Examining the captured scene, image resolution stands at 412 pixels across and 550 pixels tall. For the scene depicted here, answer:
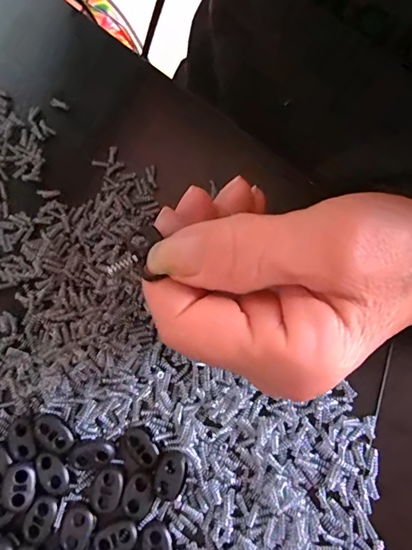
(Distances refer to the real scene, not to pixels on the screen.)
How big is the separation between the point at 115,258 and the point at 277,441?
12.6 cm

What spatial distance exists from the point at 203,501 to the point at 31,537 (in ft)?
0.272

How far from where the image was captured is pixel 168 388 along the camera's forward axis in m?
0.219

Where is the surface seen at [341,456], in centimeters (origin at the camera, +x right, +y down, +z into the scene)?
(6.6, 8.8, 20.8)

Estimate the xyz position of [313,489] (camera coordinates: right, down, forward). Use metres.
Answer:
(0.051, 0.102, 0.205)

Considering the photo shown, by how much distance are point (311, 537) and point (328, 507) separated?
0.015m

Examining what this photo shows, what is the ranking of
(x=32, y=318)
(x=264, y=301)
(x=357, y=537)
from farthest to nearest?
(x=32, y=318) > (x=357, y=537) > (x=264, y=301)

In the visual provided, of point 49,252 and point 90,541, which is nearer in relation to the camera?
point 90,541

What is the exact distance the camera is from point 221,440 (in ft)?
0.698

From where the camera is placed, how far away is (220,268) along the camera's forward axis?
4.95 inches

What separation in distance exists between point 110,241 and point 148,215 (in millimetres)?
26

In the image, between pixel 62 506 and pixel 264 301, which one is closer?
pixel 264 301

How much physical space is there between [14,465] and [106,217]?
0.444ft

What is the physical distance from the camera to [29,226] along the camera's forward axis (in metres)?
0.247

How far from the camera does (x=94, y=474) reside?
21.3 centimetres

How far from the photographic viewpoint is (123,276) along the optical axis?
0.232m

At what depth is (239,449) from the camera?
21.0 cm

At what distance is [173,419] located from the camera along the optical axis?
0.699 ft

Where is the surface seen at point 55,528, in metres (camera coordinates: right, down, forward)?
(-0.072, 0.121, 0.204)

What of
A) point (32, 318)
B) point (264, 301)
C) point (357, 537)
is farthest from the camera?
point (32, 318)

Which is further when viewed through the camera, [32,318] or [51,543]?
[32,318]

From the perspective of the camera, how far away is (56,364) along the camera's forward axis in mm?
217

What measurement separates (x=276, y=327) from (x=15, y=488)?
0.162m
